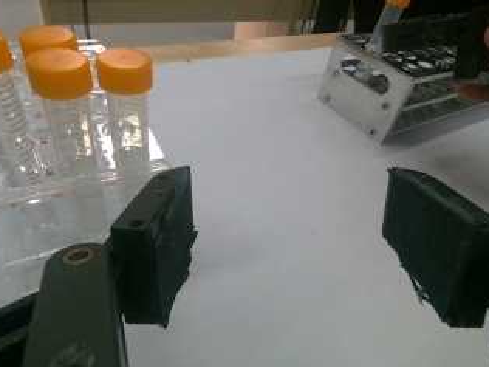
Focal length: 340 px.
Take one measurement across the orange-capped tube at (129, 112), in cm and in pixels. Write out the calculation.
True span ~ 5.3 cm
Endpoints: (122, 49), (136, 165)
Span in the image = sqrt((136 - 122)**2 + (165 - 49)**2) = 117 px
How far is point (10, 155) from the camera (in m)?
0.15
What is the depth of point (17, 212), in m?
0.14
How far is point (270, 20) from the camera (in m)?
1.70
